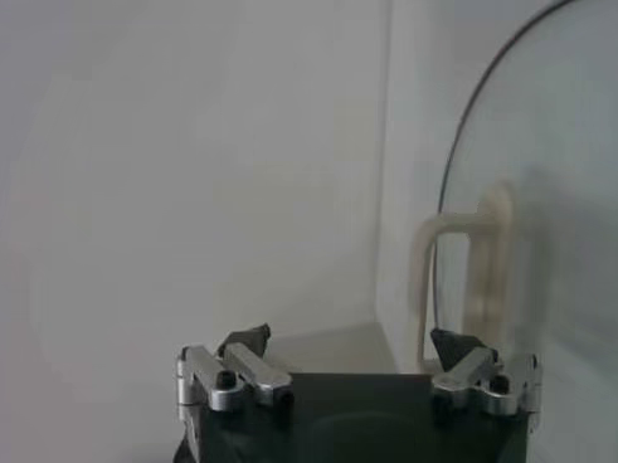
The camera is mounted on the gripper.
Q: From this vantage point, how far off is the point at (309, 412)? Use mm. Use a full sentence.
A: From the viewpoint of this photo, the point at (309, 412) is 146 mm away.
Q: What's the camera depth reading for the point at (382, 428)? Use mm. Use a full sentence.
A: The z-distance from the camera to the point at (382, 428) is 136 mm.
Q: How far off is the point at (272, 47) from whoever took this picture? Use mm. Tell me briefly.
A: The camera depth at the point at (272, 47) is 539 mm.
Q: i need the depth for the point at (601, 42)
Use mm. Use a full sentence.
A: The distance between the lens and the point at (601, 42) is 167 mm.
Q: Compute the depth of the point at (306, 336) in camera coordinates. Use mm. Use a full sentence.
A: From the lens, the point at (306, 336) is about 669 mm away.
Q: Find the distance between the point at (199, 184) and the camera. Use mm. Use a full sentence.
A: From the lens, the point at (199, 184) is about 592 mm away.
